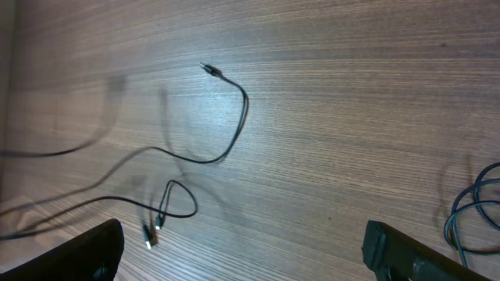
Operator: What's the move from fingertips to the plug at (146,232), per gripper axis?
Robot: Head 179 mm left, 261 mm down and 262 mm forward.
